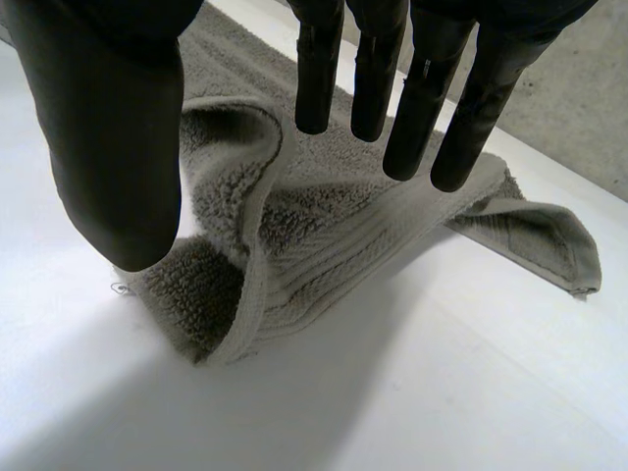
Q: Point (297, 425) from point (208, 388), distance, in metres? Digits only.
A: 0.032
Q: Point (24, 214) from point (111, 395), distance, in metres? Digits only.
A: 0.086
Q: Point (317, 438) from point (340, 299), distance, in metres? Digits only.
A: 0.062
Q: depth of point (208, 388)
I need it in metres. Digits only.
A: 0.127
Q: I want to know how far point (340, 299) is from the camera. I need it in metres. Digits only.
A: 0.175
